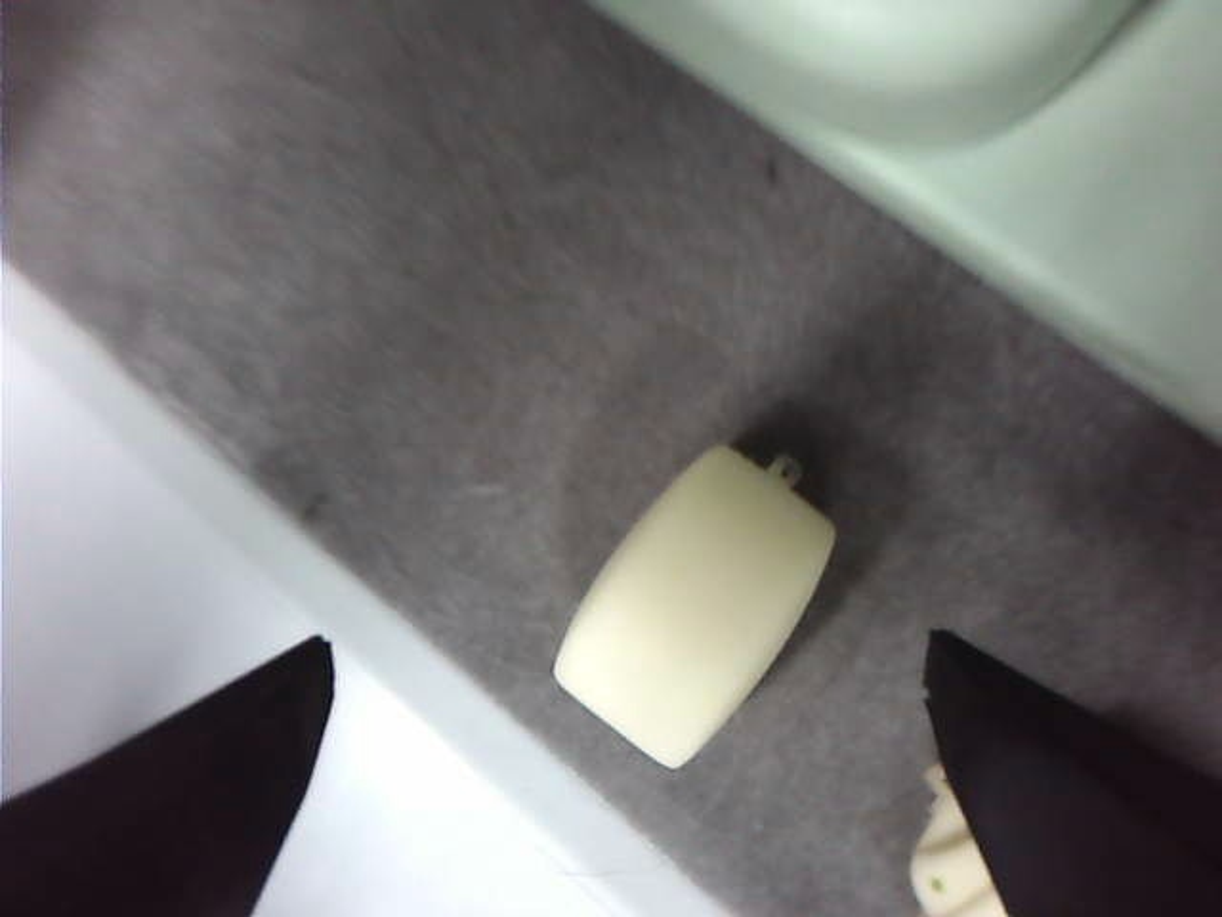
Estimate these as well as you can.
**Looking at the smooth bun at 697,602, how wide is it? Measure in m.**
~0.036 m

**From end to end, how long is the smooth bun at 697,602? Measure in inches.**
~2.8 in

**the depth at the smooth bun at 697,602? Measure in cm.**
~16.1 cm

